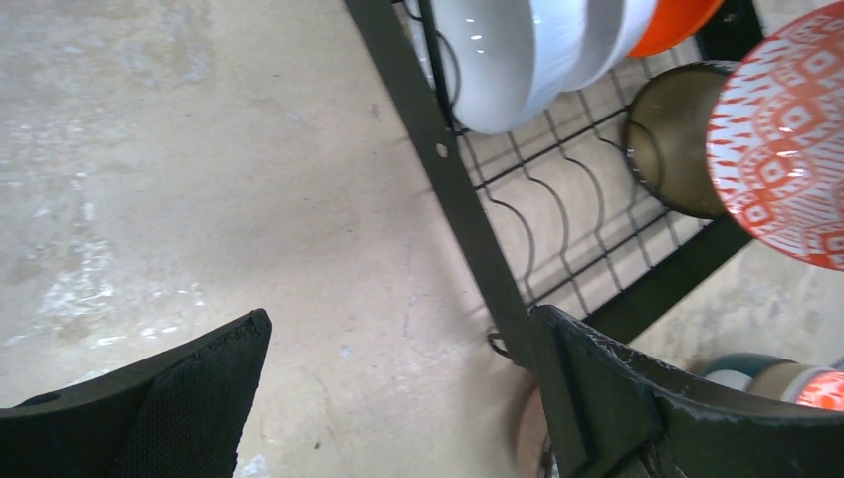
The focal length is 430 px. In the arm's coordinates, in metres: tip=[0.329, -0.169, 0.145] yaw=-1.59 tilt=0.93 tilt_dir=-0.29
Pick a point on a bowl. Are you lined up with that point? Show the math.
Bowl: pixel (774, 138)
Spot straight below the gripper: (343, 292)
Offset right in the picture ≈ 0.183 m
Offset up in the picture ≈ 0.080 m
Picture right, in the arm's axes = (cos(yaw), sin(yaw)) = (cos(-1.59), sin(-1.59)) = (-0.019, -1.000)
Picture up, in the arm's axes = (-sin(yaw), cos(yaw)) = (1.000, -0.019)
Move = offset right × picture right + offset up × picture up = 0.183 × (-0.019, -1.000) + 0.080 × (1.000, -0.019) = (0.077, -0.185) m
Target = tip + move = (0.329, -0.169) + (0.077, -0.185) = (0.406, -0.354) m
Distance to move = √(0.077² + (-0.185)²) = 0.200 m
Lined up (within 0.02 m)? 0.200 ≥ 0.02, so no
